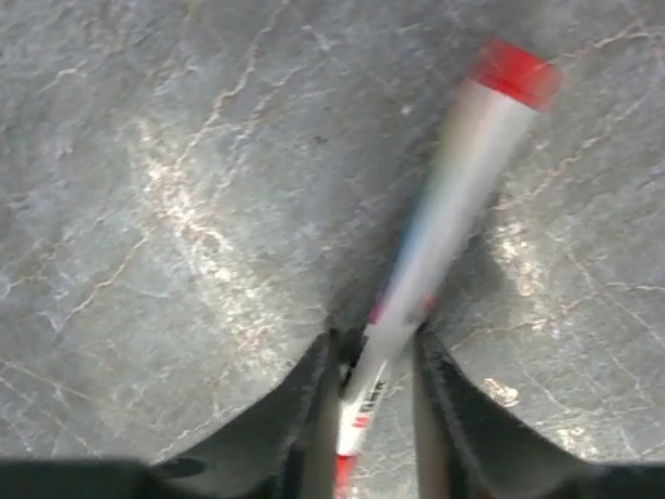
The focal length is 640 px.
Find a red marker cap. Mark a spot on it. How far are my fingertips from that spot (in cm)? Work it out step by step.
Where the fingertips would meet: pixel (377, 346), depth ~ 15.0 cm
Red marker cap: pixel (511, 70), depth ~ 12.2 cm
Ahead = object depth - fingertip depth = 12.2 - 15.0 = -2.8 cm
Right of the fingertips ~ 2.6 cm
Down from the fingertips ~ -5.6 cm
Total distance = sqrt(ahead**2 + right**2 + down**2) = sqrt((-2.8)**2 + 2.6**2 + (-5.6)**2) = 6.8 cm
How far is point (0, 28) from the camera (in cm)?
12.3
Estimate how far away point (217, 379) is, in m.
0.16
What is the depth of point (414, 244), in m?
0.14
